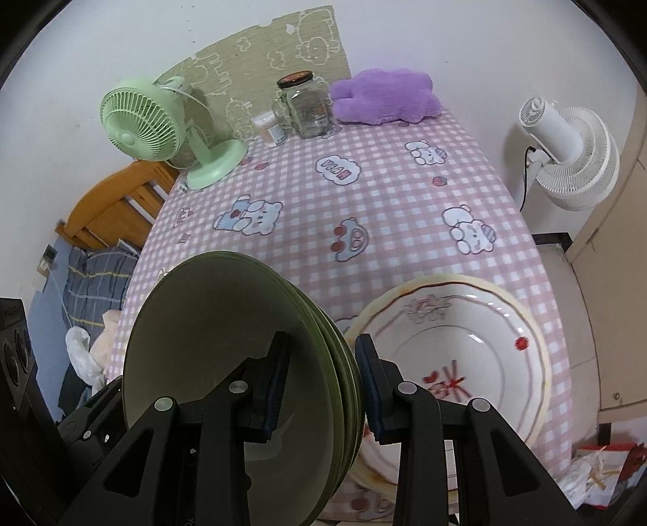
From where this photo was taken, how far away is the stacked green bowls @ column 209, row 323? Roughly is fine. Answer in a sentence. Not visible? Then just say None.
The estimated depth of the stacked green bowls @ column 209, row 323 from the camera is 134 mm.
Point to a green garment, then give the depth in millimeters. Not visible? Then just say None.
None
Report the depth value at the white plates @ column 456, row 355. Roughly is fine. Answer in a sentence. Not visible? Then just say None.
Relative to the camera, the white plates @ column 456, row 355 sits at a depth of 189 mm.
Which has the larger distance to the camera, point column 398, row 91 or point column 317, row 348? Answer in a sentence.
Looking at point column 398, row 91 and point column 317, row 348, the one further back is point column 398, row 91.
